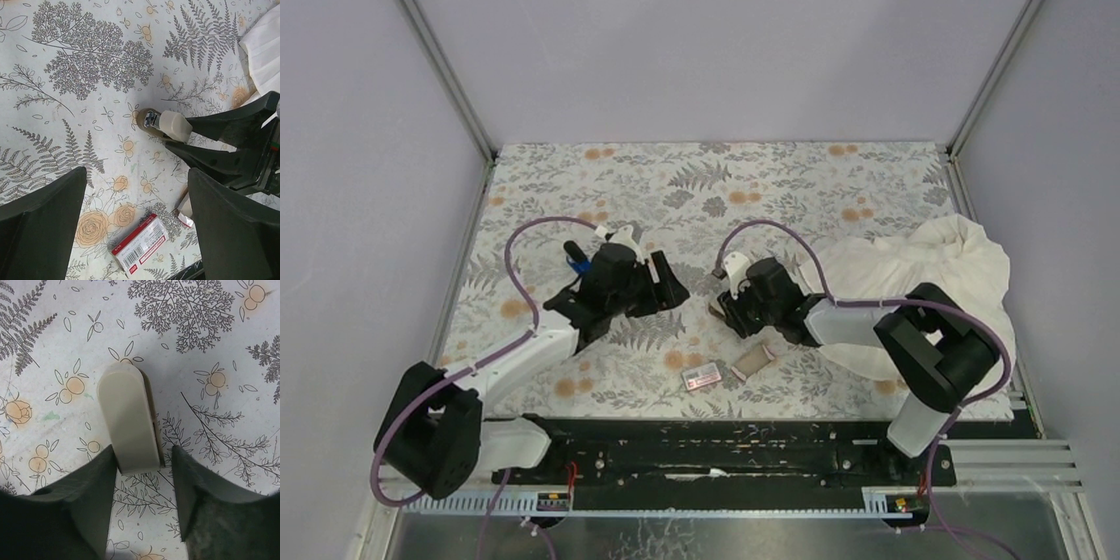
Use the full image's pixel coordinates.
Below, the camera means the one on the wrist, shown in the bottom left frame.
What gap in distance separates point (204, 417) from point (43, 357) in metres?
0.114

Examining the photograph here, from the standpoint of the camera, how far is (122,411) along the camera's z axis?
0.106 metres

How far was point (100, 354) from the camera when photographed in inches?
6.01

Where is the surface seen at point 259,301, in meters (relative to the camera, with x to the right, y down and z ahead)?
(0.077, -0.076, 0.144)

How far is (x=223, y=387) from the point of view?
0.148m

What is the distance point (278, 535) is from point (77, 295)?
0.550 feet

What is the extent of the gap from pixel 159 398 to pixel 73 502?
0.101 m

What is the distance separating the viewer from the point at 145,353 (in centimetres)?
15.1

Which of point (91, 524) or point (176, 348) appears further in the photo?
point (176, 348)

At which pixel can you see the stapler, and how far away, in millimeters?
[129,413], 107 millimeters

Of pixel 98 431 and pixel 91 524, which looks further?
pixel 98 431

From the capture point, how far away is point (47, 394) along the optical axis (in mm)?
156

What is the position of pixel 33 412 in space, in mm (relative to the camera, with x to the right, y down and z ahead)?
(-73, -5, 158)

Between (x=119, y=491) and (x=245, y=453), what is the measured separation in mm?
88

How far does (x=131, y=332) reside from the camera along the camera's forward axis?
5.94 inches

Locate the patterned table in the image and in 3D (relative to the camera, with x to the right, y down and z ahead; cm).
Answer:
[248, 327], at (7.0, -6.0, 14.5)

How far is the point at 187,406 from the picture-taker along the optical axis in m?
0.150

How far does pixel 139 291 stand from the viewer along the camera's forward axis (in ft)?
0.490

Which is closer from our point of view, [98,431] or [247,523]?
[247,523]
